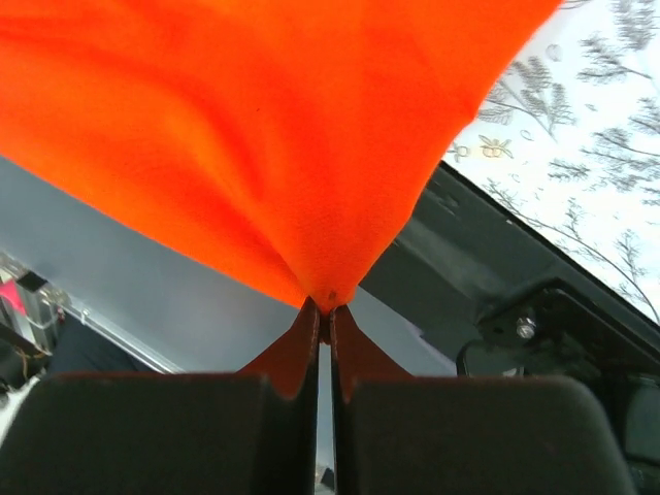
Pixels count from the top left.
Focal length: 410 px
distance from camera to the surface at (426, 227)? Reply in plain English. Answer: It's 24.9 cm away.
Guess how far the surface at (416, 53) is from the lens. Reply in plain English. Answer: I'd say 16.7 cm.
Report the depth value at the surface at (393, 305). Reply in plain English. Answer: Close to 30.7 cm.
need distance the surface at (416, 53) to the surface at (116, 253)
Reply in plain English. Answer: Around 38.4 cm, point to point.
Q: distance between the surface at (348, 56) and the surface at (565, 141)? Reply in plain English. Answer: Estimated: 10.8 cm.
i need the depth for the surface at (348, 56)
Reply in plain English. Answer: 17.0 cm.
which is nearer, the surface at (449, 467) or the surface at (565, 141)
Reply in plain English. Answer: The surface at (449, 467) is closer.
Tell me the distance from the viewpoint to the surface at (116, 253). Reply in plain English. Answer: Around 43.2 cm.
